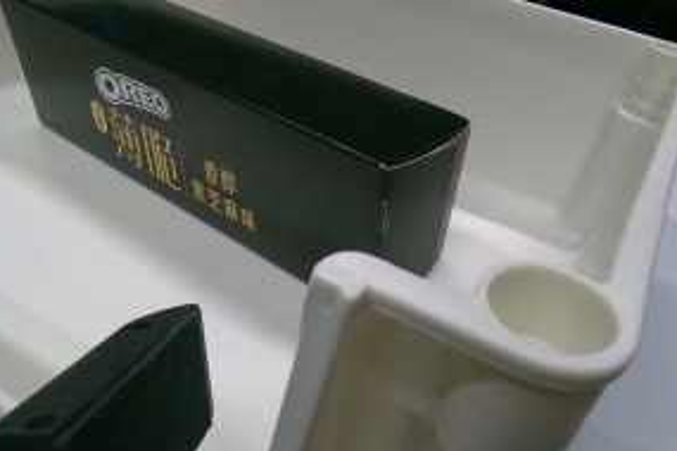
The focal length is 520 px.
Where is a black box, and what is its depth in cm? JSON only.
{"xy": [298, 153], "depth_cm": 14.7}
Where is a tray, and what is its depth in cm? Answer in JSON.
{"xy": [409, 385], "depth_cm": 7.1}
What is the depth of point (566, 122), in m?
0.218
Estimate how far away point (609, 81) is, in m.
0.204
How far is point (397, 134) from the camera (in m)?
0.148
